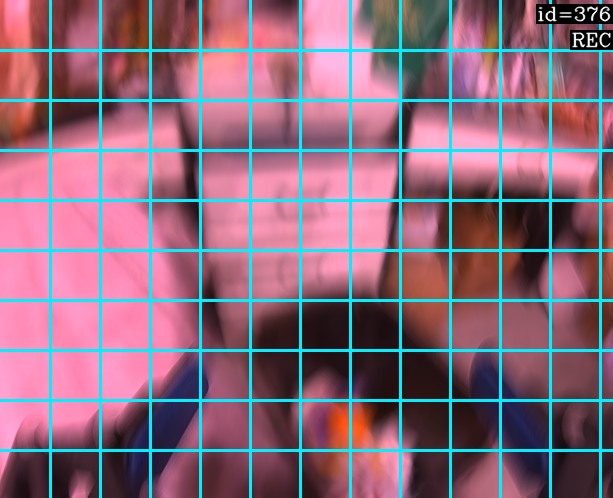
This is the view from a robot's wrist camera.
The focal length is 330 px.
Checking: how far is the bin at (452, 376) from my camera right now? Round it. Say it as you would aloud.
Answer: Thirty-three centimetres
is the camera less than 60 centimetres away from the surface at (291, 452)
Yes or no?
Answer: Yes
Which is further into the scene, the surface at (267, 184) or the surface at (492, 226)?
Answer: The surface at (492, 226)
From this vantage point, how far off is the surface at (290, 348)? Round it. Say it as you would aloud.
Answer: Forty-five centimetres
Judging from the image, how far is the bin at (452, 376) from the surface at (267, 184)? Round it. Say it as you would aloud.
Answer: Fifty centimetres
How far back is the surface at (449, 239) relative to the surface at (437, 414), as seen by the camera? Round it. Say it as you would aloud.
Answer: Sixty-eight centimetres
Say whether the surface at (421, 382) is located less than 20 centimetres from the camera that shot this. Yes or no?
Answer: No
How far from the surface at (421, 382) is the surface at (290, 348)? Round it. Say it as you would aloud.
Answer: Nineteen centimetres
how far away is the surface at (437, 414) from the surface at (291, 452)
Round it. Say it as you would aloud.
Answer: Twenty-one centimetres
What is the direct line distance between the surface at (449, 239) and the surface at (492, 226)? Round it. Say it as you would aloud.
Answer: Seventeen centimetres
